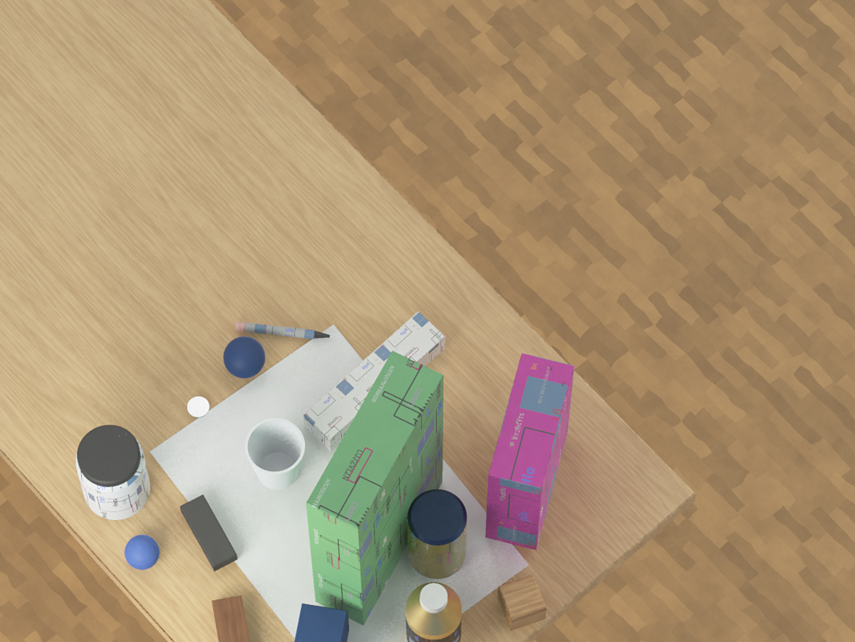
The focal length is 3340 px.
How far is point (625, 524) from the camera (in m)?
3.820
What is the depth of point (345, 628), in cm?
371.5
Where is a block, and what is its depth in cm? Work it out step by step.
Pixel: (209, 533)
Endpoints: (191, 501), (226, 564)
Size in pixels = sqrt((226 - 191)^2 + (564 - 501)^2) = 72 px
True size: about 8.6 cm
Distance from the camera = focal length * true size / size in pixels = 3340 * 8.6 / 72 = 398.9 cm
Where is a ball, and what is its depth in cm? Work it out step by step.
Pixel: (244, 357)
Endpoints: (229, 372), (258, 342)
Size in pixels = sqrt((258 - 229)^2 + (372 - 342)^2) = 42 px
True size: about 4.8 cm
Distance from the camera = focal length * true size / size in pixels = 3340 * 4.8 / 42 = 381.7 cm
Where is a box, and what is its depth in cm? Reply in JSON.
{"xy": [529, 451], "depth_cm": 364.0}
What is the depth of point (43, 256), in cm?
395.4
